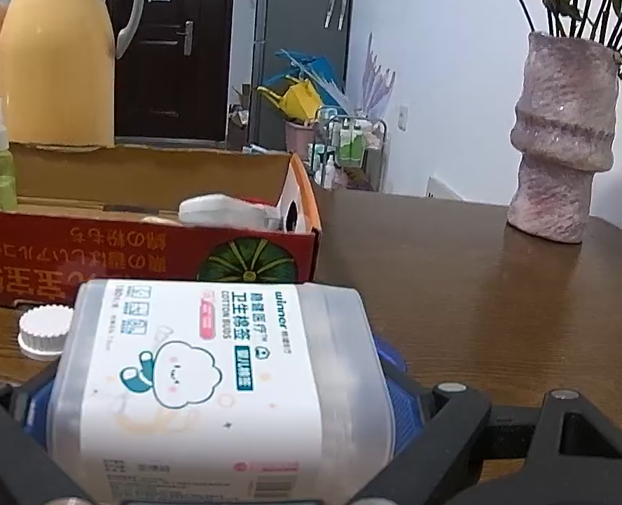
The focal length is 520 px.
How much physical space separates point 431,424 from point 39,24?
0.547 meters

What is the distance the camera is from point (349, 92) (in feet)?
9.225

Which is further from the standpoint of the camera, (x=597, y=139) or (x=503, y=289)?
(x=597, y=139)

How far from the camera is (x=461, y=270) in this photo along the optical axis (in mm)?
468

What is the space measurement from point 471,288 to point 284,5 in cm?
279.8

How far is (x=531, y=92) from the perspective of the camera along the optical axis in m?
0.561

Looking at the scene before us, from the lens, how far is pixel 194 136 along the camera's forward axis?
4529 millimetres

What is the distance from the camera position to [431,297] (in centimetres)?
40.9

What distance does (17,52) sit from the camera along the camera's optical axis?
45.9 cm

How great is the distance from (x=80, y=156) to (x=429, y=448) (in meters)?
0.495

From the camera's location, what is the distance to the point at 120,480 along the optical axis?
0.095 metres

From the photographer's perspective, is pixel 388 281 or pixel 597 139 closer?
pixel 388 281

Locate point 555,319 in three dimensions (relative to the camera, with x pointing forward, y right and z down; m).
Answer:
(0.394, 0.203, 0.055)

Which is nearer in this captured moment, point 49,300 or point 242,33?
point 49,300

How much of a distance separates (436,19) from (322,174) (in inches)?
34.09

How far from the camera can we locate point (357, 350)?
0.405ft

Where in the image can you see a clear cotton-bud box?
(216, 376)

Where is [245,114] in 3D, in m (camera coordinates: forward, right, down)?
(3.623, -0.454, -0.987)
